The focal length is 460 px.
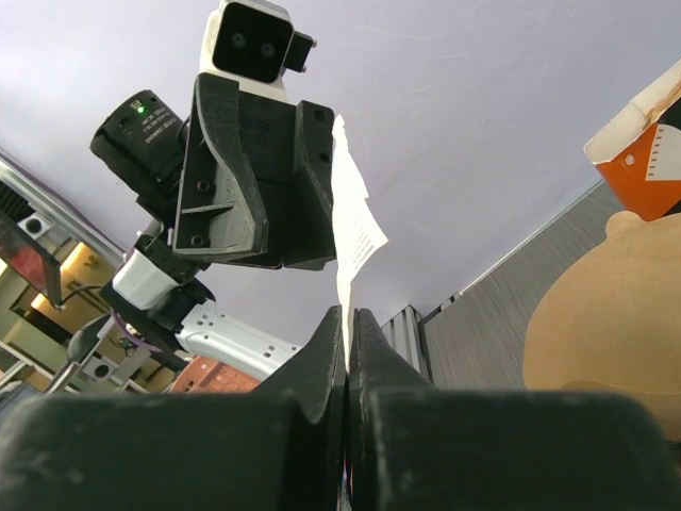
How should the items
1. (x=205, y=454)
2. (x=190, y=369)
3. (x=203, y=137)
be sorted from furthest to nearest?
(x=190, y=369), (x=203, y=137), (x=205, y=454)

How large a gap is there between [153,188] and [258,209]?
175 mm

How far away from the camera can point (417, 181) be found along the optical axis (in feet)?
2.483

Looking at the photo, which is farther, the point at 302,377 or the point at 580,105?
the point at 580,105

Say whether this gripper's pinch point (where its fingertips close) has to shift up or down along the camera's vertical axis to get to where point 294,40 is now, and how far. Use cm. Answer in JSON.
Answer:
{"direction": "up", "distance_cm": 15.1}

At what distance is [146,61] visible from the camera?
0.694 m

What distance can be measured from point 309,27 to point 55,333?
4.018 m

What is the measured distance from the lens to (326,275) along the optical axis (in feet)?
2.715

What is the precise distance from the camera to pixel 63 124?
29.21 inches

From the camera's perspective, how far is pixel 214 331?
578 millimetres

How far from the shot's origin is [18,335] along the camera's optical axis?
3.656 m

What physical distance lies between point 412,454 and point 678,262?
0.210 meters

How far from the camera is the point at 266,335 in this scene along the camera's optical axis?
567 mm

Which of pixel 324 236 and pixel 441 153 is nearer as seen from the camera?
pixel 324 236

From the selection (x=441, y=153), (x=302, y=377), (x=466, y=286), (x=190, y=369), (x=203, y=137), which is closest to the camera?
(x=302, y=377)

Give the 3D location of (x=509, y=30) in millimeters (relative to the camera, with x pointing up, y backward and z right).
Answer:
(326, -657, 245)

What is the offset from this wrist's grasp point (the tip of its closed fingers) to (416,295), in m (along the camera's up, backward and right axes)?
(-0.054, -0.695, 0.138)

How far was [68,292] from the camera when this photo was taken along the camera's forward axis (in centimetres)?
81.2

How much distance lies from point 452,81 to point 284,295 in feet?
1.513

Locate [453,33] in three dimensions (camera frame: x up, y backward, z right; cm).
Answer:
(32.3, -66.4, 16.5)

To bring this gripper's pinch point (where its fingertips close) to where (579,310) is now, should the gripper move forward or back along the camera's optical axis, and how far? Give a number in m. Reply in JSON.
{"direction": "forward", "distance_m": 0.069}

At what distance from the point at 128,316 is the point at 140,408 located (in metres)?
0.606

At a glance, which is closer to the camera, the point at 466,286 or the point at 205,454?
the point at 205,454

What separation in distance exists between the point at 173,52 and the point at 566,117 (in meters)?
0.602

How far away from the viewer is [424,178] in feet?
2.473

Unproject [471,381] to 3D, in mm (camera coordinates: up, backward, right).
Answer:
(-157, -566, 164)

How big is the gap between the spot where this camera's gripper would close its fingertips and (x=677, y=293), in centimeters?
15.0
